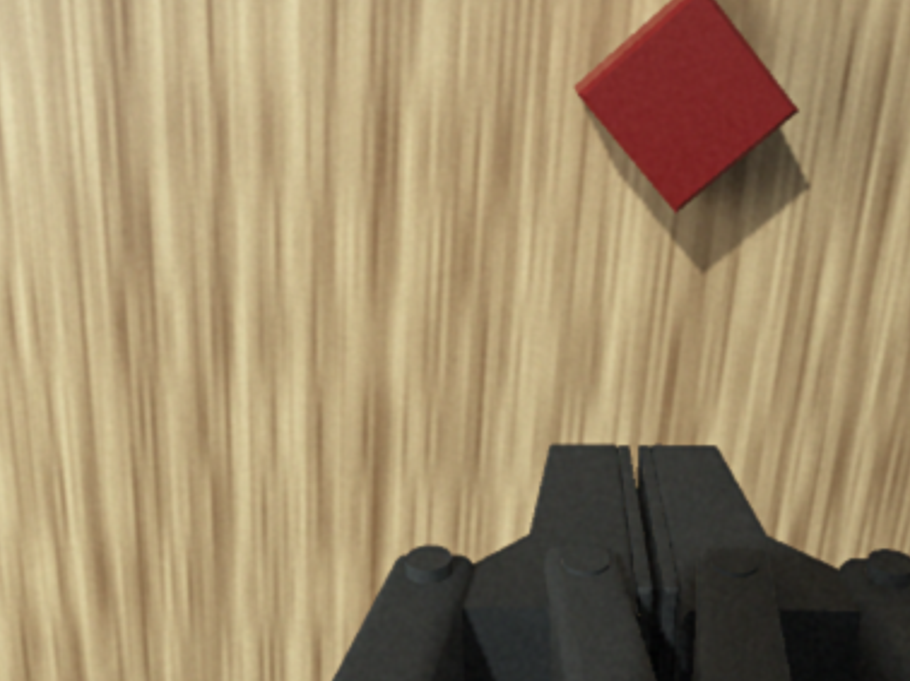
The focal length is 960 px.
Q: Say how the jaws should travel, in their own frame, to arrive at the cube @ x=687, y=97. A rough figure will do.
A: right: 1 centimetre, then up: 5 centimetres, then forward: 7 centimetres
Q: The point at x=814, y=66 — left of the gripper or not? Answer yes or no.
A: no
Q: What distance along the pointing axis separates the jaws from the point at x=814, y=66? A rough figure will do.
A: 10 centimetres
